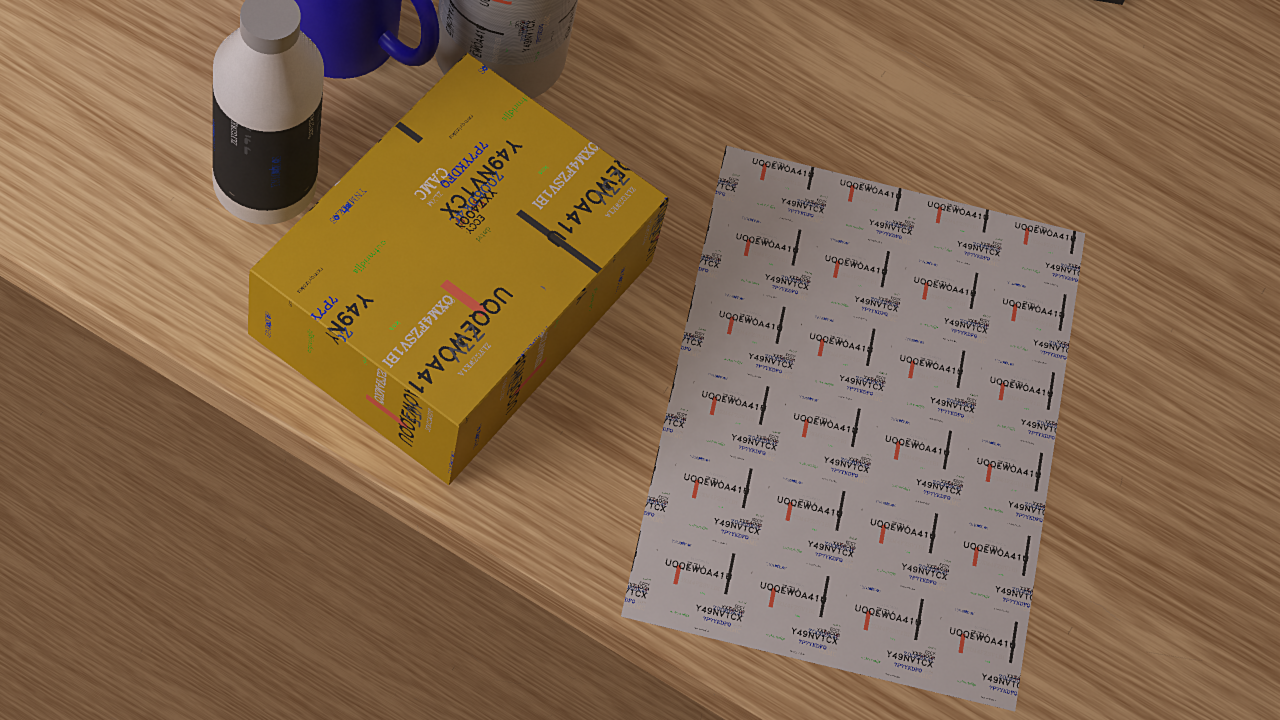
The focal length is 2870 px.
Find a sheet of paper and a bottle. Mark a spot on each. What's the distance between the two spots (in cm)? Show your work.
Sheet of paper: pixel (861, 430), depth ≈ 154.8 cm
Bottle: pixel (267, 114), depth ≈ 146.1 cm
Gap in the image plane ≈ 35.0 cm
Depth gap = 154.8 − 146.1 = 8.7 cm
Straight-line distance = √(gap in the image plane² + depth gap²) = √(35.0² + 8.7²) = 36.1 cm
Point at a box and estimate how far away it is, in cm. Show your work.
Pixel: (455, 266)
Opposite edges: (332, 396), (574, 129)
Span in the image = √((574 − 332)² + (396 − 129)²) = 360 px
Physical span ≈ 19.1 cm
Distance = focal length × physical span ÷ span in the image = 2870 × 19.1 ÷ 360 = 152.3 cm
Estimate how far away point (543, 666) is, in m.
2.395
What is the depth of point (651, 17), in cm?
165.6
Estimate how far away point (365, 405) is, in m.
1.494
